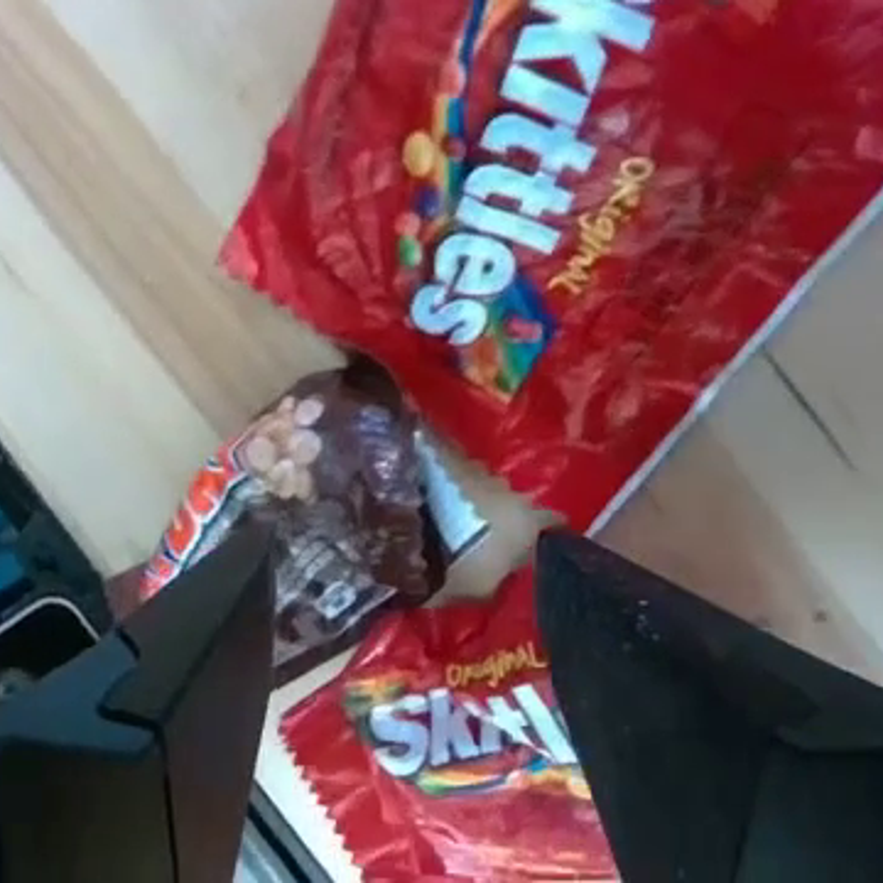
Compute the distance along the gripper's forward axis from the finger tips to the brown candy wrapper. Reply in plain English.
Approximately 1.1 centimetres.
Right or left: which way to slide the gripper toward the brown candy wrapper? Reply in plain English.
Left, I think.
